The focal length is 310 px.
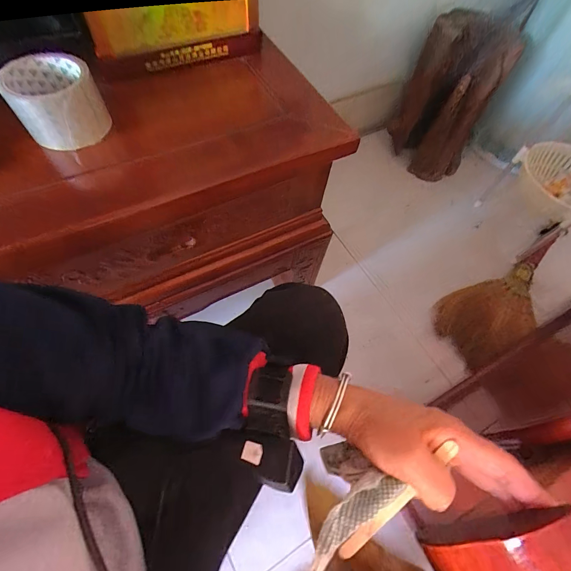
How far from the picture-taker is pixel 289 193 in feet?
1.570

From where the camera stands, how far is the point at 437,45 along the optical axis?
0.774m

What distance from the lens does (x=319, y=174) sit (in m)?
0.465

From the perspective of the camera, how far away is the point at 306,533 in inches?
23.69

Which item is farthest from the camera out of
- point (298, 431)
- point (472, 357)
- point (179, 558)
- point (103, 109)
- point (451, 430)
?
point (472, 357)

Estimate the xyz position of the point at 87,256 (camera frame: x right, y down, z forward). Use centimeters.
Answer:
(-24.2, -3.5, 38.3)

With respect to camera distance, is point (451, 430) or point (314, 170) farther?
point (314, 170)

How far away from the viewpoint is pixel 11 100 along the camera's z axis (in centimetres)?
33.6

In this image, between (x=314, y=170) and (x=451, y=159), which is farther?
(x=451, y=159)

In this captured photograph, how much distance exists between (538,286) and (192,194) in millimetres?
1361

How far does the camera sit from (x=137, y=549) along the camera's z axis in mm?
274

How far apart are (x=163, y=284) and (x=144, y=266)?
0.057 meters

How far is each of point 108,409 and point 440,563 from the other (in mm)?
284

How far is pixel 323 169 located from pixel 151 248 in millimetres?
270

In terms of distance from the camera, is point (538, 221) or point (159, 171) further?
point (538, 221)

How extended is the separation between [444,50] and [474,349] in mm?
774

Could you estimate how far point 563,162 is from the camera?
831 millimetres

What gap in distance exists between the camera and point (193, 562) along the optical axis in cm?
32.9

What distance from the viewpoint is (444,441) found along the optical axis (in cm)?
22.0

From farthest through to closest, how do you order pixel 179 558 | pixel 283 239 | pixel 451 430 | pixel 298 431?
pixel 283 239
pixel 179 558
pixel 298 431
pixel 451 430

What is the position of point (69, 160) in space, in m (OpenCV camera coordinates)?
(-0.267, -0.156, 0.385)

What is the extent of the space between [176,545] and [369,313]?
2.102ft

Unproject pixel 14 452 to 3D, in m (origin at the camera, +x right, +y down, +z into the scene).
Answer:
(-0.153, 0.095, 0.180)
